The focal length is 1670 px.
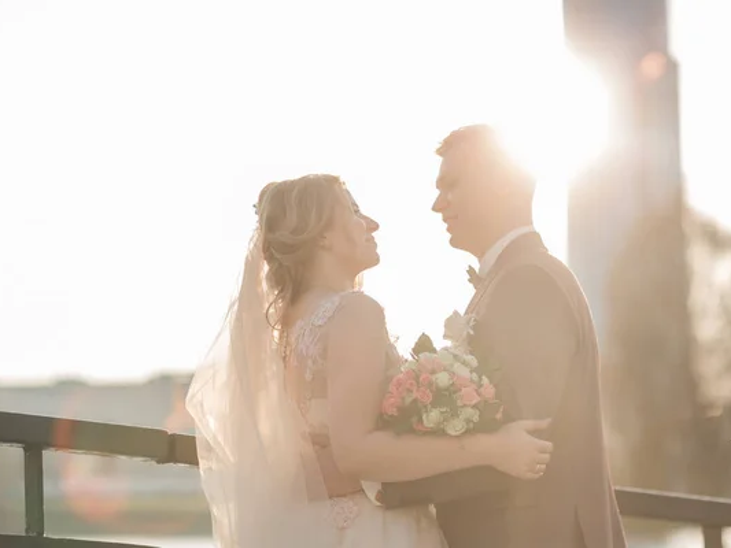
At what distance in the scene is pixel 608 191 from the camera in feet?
176

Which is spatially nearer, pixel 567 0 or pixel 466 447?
pixel 466 447

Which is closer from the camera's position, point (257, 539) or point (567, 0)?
point (257, 539)

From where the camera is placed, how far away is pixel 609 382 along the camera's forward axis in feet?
144

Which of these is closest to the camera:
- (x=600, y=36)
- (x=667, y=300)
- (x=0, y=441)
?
(x=0, y=441)

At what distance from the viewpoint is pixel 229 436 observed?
5.56 m

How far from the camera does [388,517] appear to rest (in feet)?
17.8

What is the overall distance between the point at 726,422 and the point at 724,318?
3.08 metres

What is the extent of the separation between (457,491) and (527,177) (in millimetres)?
1071

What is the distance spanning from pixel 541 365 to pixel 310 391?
0.76 meters

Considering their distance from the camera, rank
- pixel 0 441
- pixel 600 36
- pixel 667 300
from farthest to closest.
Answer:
pixel 600 36, pixel 667 300, pixel 0 441

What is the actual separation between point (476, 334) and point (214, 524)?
111 cm

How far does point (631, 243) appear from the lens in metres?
44.2

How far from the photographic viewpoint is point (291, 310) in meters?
5.65

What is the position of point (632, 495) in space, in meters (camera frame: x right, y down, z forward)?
(1.16, 0.96, 7.29)

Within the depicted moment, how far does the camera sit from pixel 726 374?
4069 cm

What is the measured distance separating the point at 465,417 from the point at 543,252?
25.8 inches

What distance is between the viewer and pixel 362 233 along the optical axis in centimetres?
564

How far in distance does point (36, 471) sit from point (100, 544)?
0.99 feet

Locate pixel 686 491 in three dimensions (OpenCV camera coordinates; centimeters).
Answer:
(776, 526, 4055)

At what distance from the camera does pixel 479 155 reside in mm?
5504

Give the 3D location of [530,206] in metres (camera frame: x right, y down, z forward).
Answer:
(0.55, -0.23, 5.57)

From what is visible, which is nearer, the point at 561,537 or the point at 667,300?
the point at 561,537
